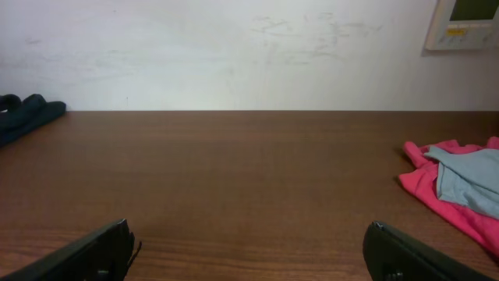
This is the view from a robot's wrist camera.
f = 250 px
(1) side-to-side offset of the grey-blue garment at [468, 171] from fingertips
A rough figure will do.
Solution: 0.32 m right
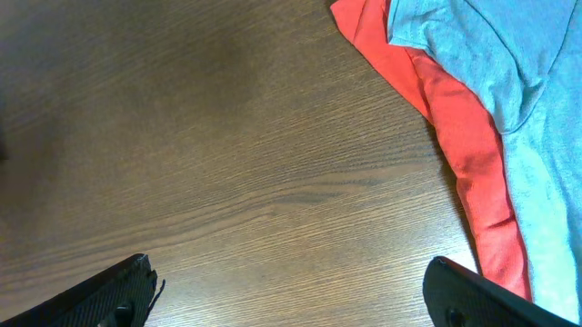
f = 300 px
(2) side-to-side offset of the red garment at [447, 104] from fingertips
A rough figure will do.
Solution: 0.12 m right
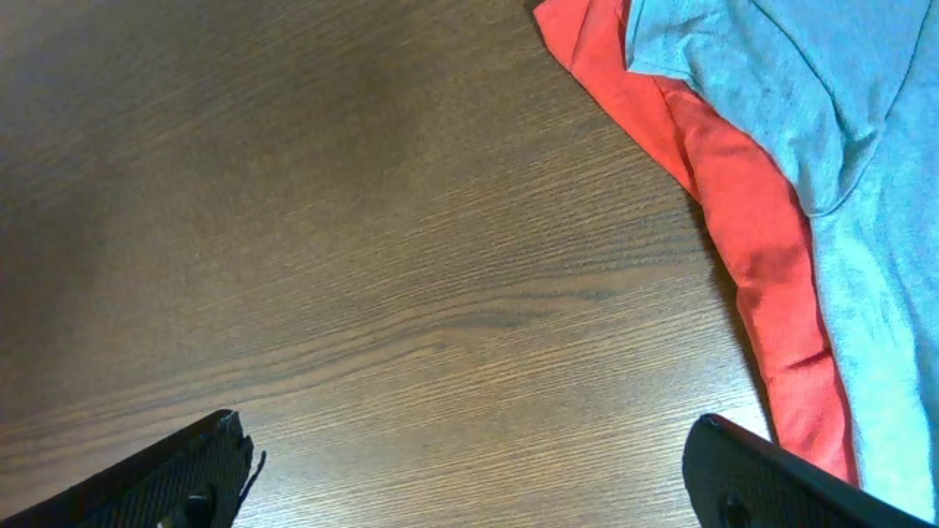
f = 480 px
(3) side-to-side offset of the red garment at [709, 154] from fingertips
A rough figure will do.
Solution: 0.12 m right
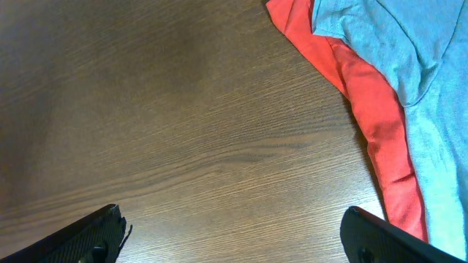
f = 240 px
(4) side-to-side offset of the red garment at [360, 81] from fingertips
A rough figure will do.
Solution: 0.12 m right
